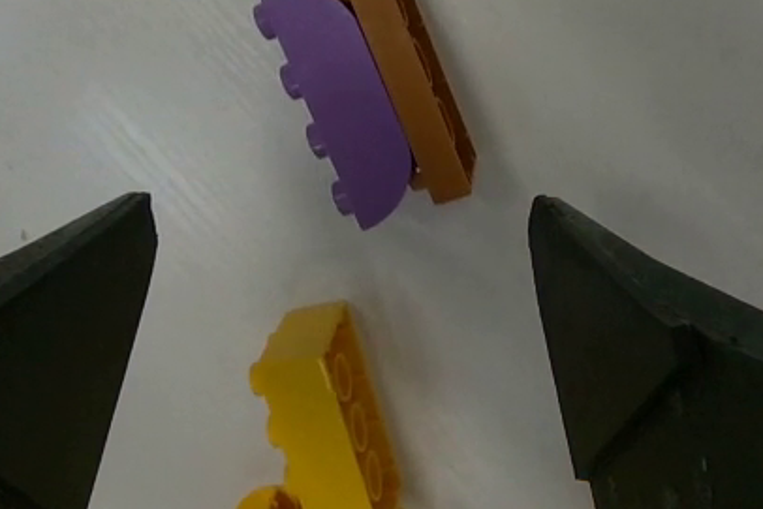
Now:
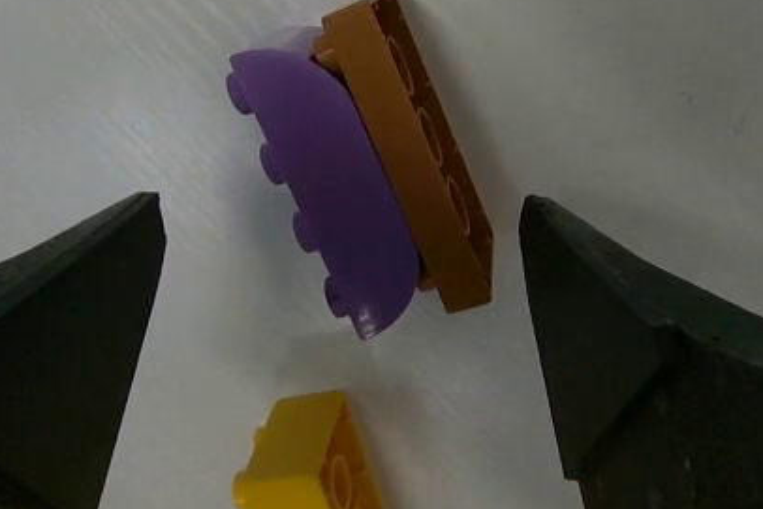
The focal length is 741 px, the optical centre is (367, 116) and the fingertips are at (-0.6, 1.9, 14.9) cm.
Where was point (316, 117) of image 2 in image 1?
[329, 38]
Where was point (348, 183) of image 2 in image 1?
[354, 95]
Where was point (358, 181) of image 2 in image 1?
[362, 93]
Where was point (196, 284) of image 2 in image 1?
[217, 207]
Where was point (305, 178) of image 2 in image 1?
[319, 92]
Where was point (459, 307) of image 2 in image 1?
[444, 199]
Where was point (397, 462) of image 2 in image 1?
[392, 368]
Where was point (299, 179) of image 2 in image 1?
[314, 93]
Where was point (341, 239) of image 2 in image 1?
[348, 146]
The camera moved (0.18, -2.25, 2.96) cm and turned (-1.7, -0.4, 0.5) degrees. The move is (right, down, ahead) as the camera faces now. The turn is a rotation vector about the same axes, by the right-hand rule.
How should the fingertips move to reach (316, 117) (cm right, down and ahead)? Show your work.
Same point in image 1: (329, 38)
Lens distortion: small
Without the rotation = (329, 38) rotated by (1.7, 0.4, -0.5) degrees = (333, 16)
Parallax in y = 16 - 117 = -101 px
Pixels from centre = 16 - 116 = -100 px
Depth = (focal length * move down - pixels from centre * move ahead) / parallax = (741 * (-2.25) - (-100) * 2.96) / (-101) = (-1667.25 - (-296)) / (-101) = -1371.25 / (-101) = 13.6 cm
Right of the camera = (x - centre x) * depth / focal length = (316 - 367) * 13.6 / 741 = -0.9 cm
Down from the camera = (y - centre y) * depth / focal length = (117 - 116) * 13.6 / 741 = 0.0 cm
Offset = (right, down, depth) - fingertips = (-0.9, 0.0, 13.6) - (-0.6, 1.9, 14.9) = (-0.3, -1.9, -1.3) cm
If I closed now, would that point be between the fingertips? no
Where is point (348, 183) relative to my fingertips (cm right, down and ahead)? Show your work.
Same point in image 1: (354, 95)
Lens distortion: small
Without the rotation = (354, 95) rotated by (1.7, 0.4, -0.5) degrees = (359, 73)
Parallax in y = 73 - 183 = -110 px
Pixels from centre = 73 - 116 = -43 px
Depth = (focal length * move down - pixels from centre * move ahead) / parallax = (741 * (-2.25) - (-43) * 2.96) / (-110) = (-1667.25 - (-127.28)) / (-110) = -1539.97 / (-110) = 14.0 cm
Right of the camera = (x - centre x) * depth / focal length = (348 - 367) * 14.0 / 741 = -0.4 cm
Down from the camera = (y - centre y) * depth / focal length = (183 - 116) * 14.0 / 741 = 1.3 cm
Offset = (right, down, depth) - fingertips = (-0.4, 1.3, 14.0) - (-0.6, 1.9, 14.9) = (0.2, -0.6, -0.9) cm
If I closed now, would that point be between the fingertips? maybe
